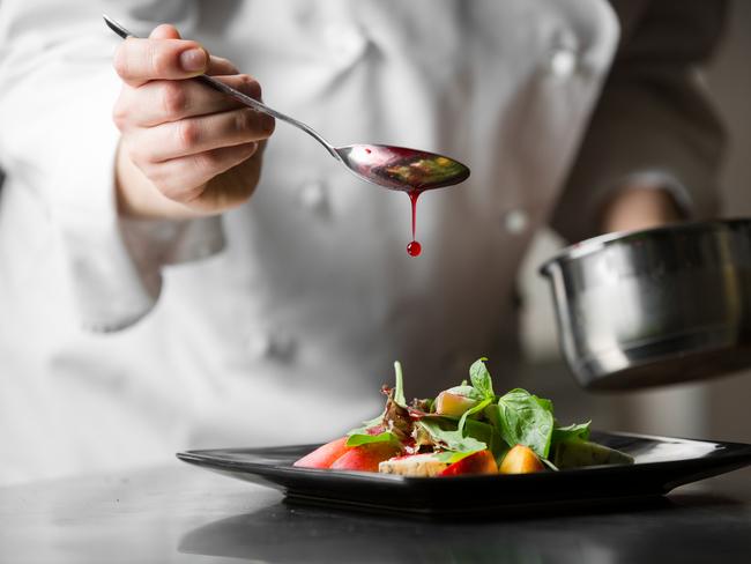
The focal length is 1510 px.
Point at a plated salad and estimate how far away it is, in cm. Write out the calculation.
Pixel: (462, 435)
Edge pixels: (294, 465), (629, 455)
Apparent size = √((629 − 294)² + (465 − 455)²) = 335 px
Real size ≈ 14.4 cm
Distance = focal length × real size / apparent size = 1510 × 14.4 / 335 = 64.9 cm
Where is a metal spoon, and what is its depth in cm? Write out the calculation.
Pixel: (359, 157)
Edge pixels: (103, 15), (460, 182)
Apparent size = √((460 − 103)² + (182 − 15)²) = 394 px
Real size ≈ 18.8 cm
Distance = focal length × real size / apparent size = 1510 × 18.8 / 394 = 72.1 cm
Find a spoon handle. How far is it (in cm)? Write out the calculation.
Pixel: (240, 95)
Edge pixels: (102, 16), (340, 157)
Apparent size = √((340 − 102)² + (157 − 16)²) = 277 px
Real size ≈ 12.8 cm
Distance = focal length × real size / apparent size = 1510 × 12.8 / 277 = 69.8 cm
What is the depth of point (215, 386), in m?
1.044
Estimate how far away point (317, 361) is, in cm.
104.9
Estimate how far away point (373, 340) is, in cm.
105.6
